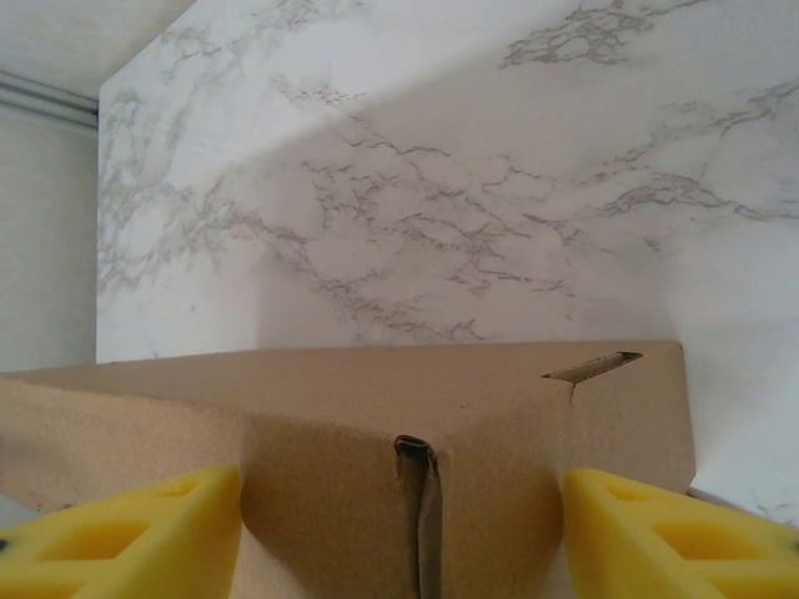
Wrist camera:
To aim straight at the ragged slit @ [417, 467], how far up or down in the tool frame should the gripper travel?
Answer:
Up: 2.0 cm.
What left-right shift would put the TCP in line with the ragged slit @ [417, 467]?
Answer:
Right: 0.2 cm.
